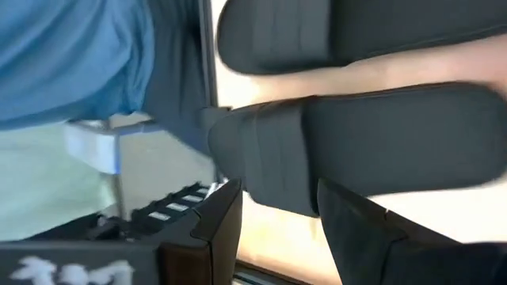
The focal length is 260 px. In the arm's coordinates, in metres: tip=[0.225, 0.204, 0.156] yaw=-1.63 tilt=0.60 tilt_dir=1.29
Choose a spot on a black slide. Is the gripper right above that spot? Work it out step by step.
Black slide: at (357, 142)
Spot straight below the gripper: (355, 135)
Offset right in the image ≈ 0.002 m
Offset up in the image ≈ -0.007 m
Image right, in the arm's axes = (cos(yaw), sin(yaw)) = (cos(-1.63), sin(-1.63)) = (-0.059, -0.998)
Image up, in the arm's axes = (-sin(yaw), cos(yaw)) = (0.998, -0.059)
Move = offset right × image right + offset up × image up = 0.002 × (-0.059, -0.998) + (-0.007) × (0.998, -0.059) = (-0.007, -0.002) m
Goal = tip + move = (0.225, 0.204) + (-0.007, -0.002) = (0.218, 0.202) m
Length of the move = √((-0.007)² + (-0.002)²) = 0.007 m
Lined up (within 0.02 m)? 0.007 < 0.02, so yes
